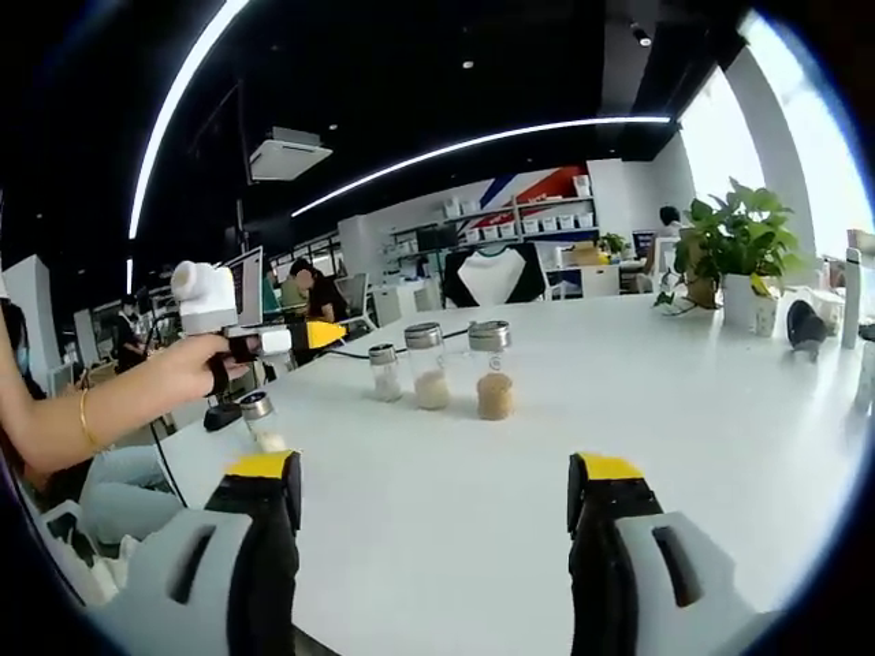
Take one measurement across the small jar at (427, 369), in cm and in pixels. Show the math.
Physical size ≈ 12.5 cm
Endpoints: (422, 324), (432, 408)
Size in the image = sqrt((432 - 422)^2 + (408 - 324)^2) = 85 px
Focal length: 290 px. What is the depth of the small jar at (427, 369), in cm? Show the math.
Depth = focal length * physical size / size in the image = 290 * 12.5 / 85 = 42.6 cm
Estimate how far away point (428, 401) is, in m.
0.41
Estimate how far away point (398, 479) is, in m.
0.27
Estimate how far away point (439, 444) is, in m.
0.33
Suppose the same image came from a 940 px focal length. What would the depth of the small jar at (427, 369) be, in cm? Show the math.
Depth = focal length * physical size / size in the image = 940 * 12.5 / 85 = 138.2 cm
